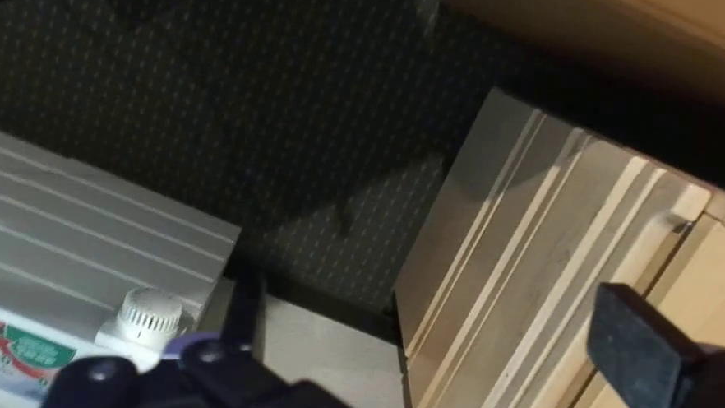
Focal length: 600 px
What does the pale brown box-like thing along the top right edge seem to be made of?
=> It seems to be made of cardboard or wood.
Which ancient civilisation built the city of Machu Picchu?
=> The Inca
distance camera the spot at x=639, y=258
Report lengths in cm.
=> 47.0 centimetres
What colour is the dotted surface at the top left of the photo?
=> It is very dark, close to black, with lighter dots.
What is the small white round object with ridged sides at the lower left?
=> A ridged cap
